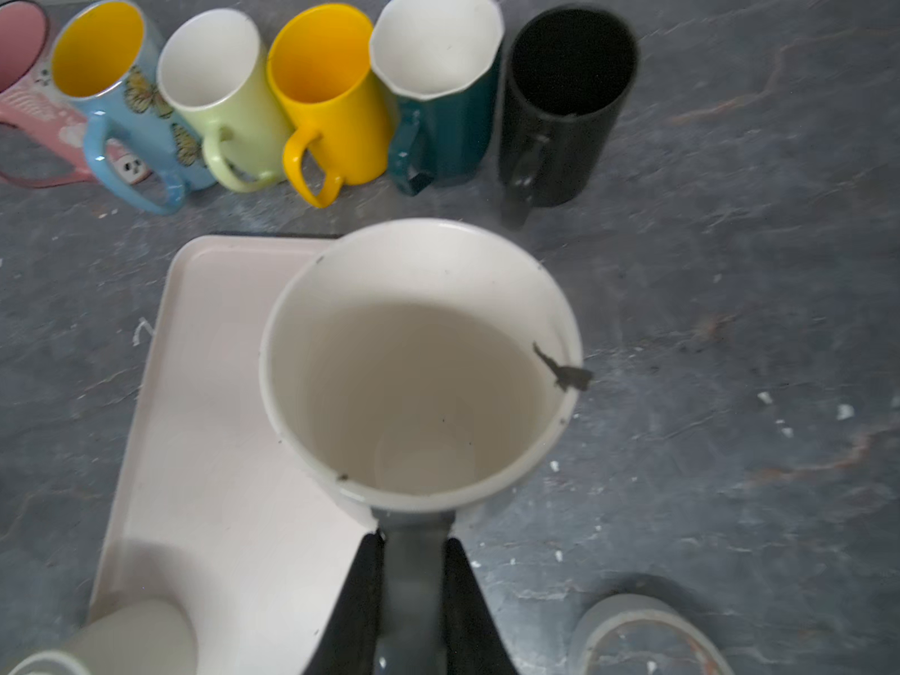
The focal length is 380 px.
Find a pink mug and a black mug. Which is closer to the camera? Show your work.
Pink mug: at (1, 64), depth ≈ 32.1 cm
Black mug: at (571, 71), depth ≈ 27.8 cm
Depths: 27.8 < 32.1
Answer: black mug
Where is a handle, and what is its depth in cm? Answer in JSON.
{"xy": [309, 134], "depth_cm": 27.4}
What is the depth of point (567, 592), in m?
0.26
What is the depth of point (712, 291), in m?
0.29
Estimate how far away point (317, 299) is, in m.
0.11
